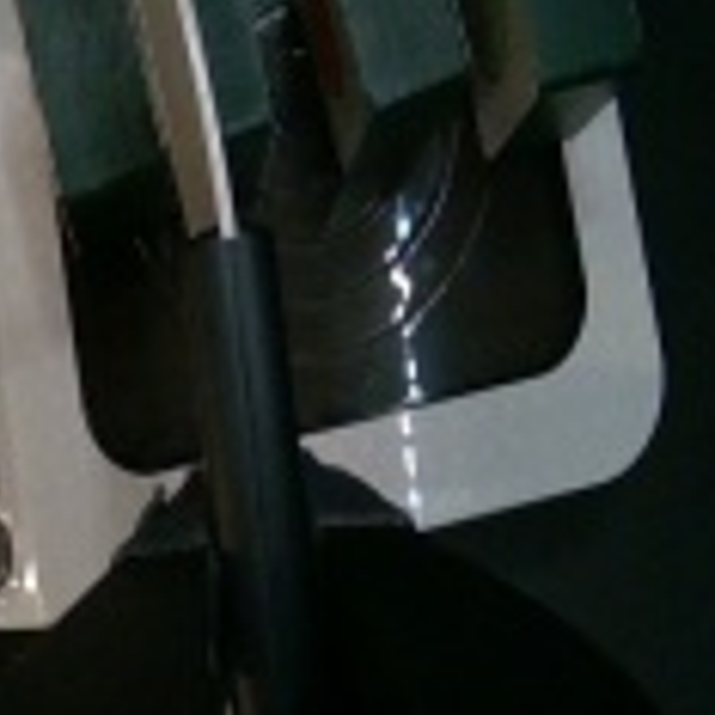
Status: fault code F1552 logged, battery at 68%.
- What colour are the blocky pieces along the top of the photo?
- Dark green
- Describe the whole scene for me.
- This is a dim, blurry close-up. A long black rod-like part with a pale metal strip at its upper end runs down the left side, in front of a pale frame with a rounded corner. Dark green pieces cross the top, and behind them is a shiny dark surface with curved lines and a streak of bright glints.
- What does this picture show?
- It shows a blurry close-up of a black rod-like part, a pale rounded frame and dark green pieces in front of a shiny dark surface.
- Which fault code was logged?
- F1552
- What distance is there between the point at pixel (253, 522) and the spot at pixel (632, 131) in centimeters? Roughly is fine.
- 17cm
